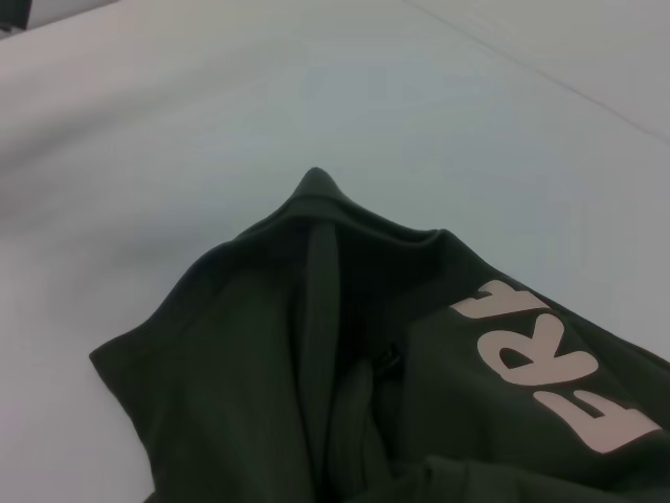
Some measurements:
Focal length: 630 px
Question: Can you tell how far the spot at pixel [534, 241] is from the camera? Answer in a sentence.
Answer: The spot at pixel [534, 241] has a depth from the camera of 36.9 cm.

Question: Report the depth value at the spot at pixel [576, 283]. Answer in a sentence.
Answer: The depth of the spot at pixel [576, 283] is 34.3 cm.

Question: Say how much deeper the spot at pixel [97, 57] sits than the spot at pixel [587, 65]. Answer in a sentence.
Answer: From the viewpoint, the spot at pixel [97, 57] is farther than the spot at pixel [587, 65] by approximately 10.1 cm.

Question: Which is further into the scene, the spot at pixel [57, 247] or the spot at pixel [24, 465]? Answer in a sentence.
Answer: In terms of distance to the camera, between the spot at pixel [57, 247] and the spot at pixel [24, 465] the larger belongs to the spot at pixel [57, 247].

